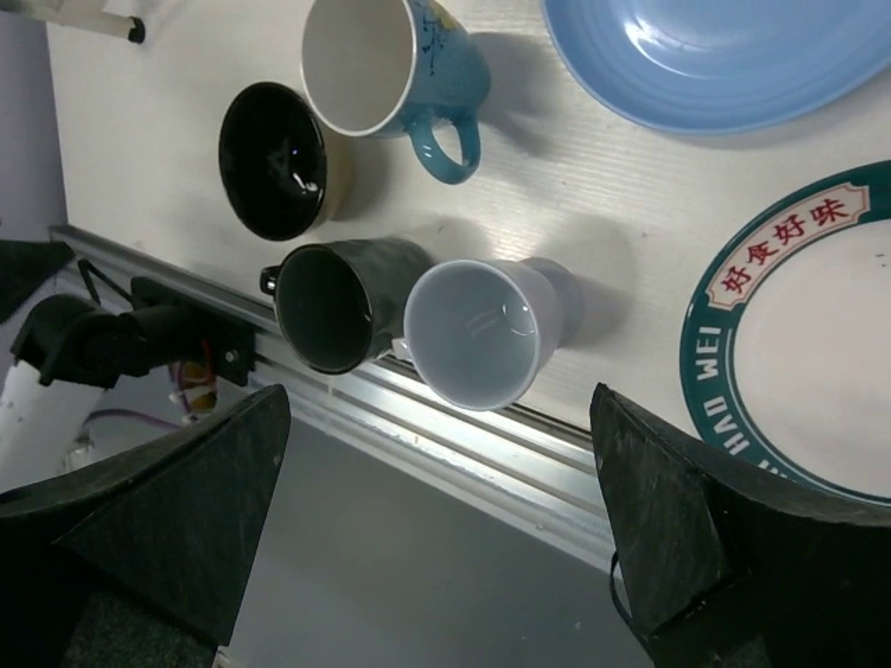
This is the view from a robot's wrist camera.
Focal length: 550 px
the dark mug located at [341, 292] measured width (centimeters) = 7.9
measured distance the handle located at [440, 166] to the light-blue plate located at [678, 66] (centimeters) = 14.0
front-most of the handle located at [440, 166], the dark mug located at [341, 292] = handle
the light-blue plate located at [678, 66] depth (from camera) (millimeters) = 294
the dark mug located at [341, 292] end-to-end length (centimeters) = 11.9
